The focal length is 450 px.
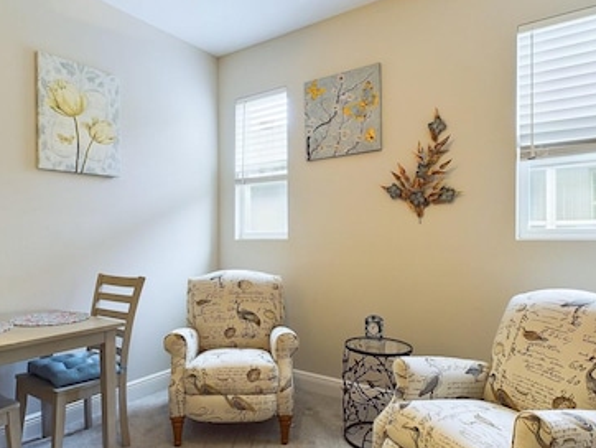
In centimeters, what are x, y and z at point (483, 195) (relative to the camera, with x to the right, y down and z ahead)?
(106, -16, 272)

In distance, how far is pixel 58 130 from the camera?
2.65 m

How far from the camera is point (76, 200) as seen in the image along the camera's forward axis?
276 cm

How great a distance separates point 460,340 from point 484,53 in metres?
1.68

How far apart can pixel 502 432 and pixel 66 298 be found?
8.00ft

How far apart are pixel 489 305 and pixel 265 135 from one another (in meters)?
2.07

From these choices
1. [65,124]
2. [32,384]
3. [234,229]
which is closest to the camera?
[32,384]

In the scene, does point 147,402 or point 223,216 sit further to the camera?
point 223,216

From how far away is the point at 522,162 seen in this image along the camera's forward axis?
2.65m

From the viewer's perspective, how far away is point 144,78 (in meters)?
3.24

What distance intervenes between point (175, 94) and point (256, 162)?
2.69 ft

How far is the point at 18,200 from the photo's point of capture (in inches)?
97.0

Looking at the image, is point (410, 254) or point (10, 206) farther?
point (410, 254)

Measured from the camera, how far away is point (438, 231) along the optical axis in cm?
286

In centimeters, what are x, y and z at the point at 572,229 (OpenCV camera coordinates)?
(143, 4, 251)

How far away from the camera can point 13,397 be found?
2.38m

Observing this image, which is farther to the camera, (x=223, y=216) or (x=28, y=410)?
(x=223, y=216)

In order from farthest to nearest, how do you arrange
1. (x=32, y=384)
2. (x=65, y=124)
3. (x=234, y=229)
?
(x=234, y=229) → (x=65, y=124) → (x=32, y=384)

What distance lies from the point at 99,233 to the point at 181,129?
1110 millimetres

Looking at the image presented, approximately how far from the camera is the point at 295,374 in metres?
3.39

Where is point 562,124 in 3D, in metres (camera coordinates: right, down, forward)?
(1.39, -0.52, 2.55)

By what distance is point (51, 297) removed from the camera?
259cm

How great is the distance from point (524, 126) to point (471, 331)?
120 cm
